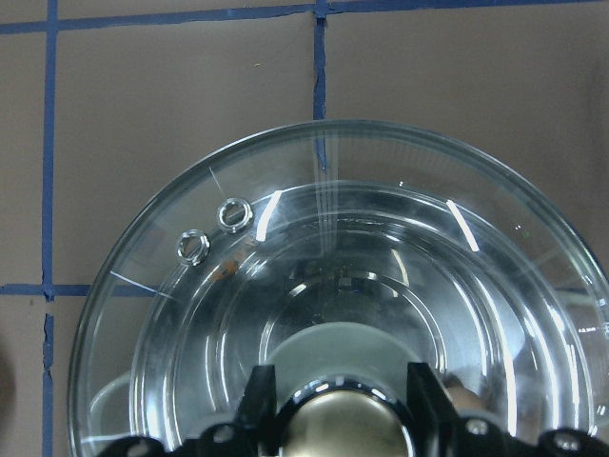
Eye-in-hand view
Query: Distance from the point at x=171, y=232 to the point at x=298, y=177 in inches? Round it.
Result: 3 in.
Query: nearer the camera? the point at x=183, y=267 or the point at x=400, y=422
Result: The point at x=400, y=422.
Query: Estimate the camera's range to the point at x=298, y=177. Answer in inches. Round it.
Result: 9 in.
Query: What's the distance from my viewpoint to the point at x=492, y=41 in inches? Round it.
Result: 14 in.
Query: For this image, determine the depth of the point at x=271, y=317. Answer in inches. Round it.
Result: 12 in.
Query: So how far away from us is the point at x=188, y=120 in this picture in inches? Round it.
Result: 15 in.
